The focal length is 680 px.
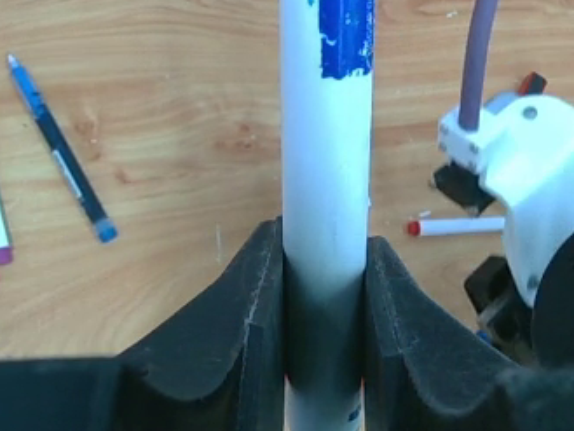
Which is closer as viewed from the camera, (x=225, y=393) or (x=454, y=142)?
(x=225, y=393)

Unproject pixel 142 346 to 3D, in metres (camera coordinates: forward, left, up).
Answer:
(0.088, 0.018, -0.016)

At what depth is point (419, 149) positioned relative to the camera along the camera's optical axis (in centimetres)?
44.1

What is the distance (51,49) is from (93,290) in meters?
0.143

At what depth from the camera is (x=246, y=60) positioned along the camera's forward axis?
0.427 meters

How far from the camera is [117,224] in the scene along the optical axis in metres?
0.385

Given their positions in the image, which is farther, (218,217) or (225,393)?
(218,217)

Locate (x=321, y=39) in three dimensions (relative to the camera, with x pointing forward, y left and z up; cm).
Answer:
(9.6, -0.5, 2.5)

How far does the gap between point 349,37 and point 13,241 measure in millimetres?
317

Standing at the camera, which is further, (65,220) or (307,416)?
(65,220)

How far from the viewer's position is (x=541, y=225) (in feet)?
0.815

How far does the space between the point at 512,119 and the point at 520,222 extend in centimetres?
4.3

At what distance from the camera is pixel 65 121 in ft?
1.284

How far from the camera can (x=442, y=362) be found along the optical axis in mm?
79

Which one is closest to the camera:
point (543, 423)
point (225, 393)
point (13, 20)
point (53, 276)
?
point (543, 423)

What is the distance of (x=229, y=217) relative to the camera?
40.1cm

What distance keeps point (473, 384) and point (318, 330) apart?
5.1 centimetres

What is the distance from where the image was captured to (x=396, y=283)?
0.357 feet

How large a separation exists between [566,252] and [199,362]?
0.148m

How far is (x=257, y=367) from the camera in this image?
81 mm

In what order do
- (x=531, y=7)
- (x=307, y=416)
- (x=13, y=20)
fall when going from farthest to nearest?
(x=531, y=7) → (x=13, y=20) → (x=307, y=416)

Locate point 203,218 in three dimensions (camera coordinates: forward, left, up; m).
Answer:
(0.397, 0.048, -0.001)
